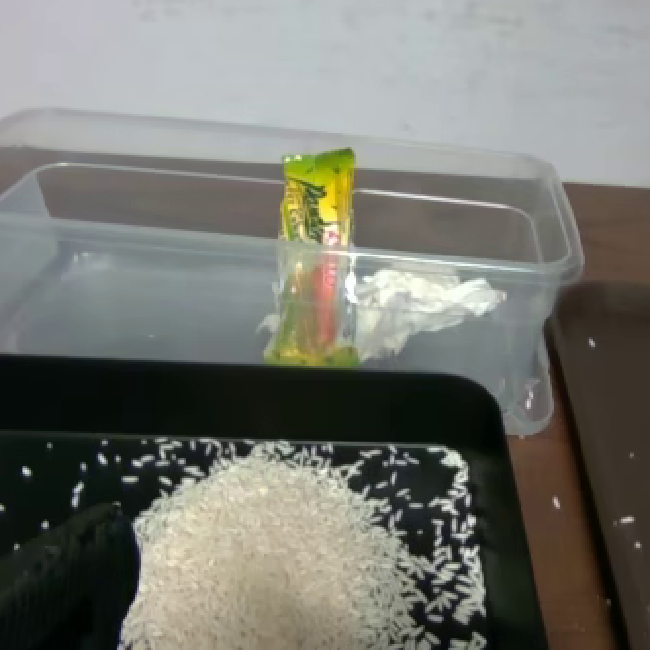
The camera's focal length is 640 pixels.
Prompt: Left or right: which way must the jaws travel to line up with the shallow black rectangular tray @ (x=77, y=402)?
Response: left

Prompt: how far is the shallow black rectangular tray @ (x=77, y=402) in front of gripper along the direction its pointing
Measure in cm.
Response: around 18.1 centimetres

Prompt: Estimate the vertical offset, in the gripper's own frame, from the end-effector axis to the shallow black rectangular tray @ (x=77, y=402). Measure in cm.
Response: 9.9 centimetres down

